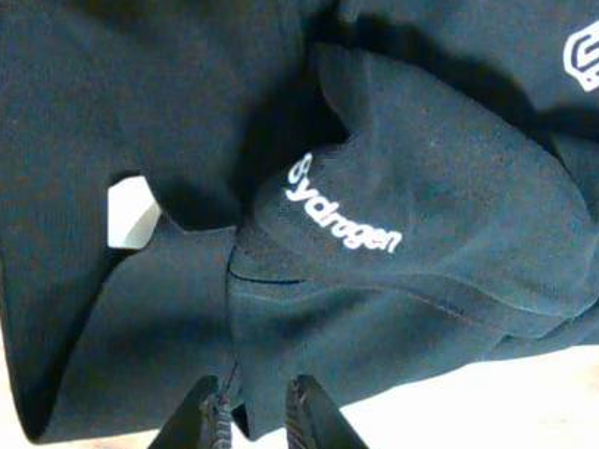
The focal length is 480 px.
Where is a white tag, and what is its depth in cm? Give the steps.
Pixel: (131, 202)
Endpoints: (108, 213), (159, 213)
Apparent size = 159 - 108 = 51 px
Actual size: about 1.8 cm
Depth = focal length * actual size / apparent size = 480 * 1.8 / 51 = 16.9 cm
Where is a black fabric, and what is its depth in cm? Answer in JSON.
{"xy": [521, 237], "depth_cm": 15.8}
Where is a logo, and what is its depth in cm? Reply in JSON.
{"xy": [593, 44], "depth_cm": 16.4}
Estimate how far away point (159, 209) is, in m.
0.169
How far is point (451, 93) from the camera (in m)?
0.144
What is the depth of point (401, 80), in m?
0.138
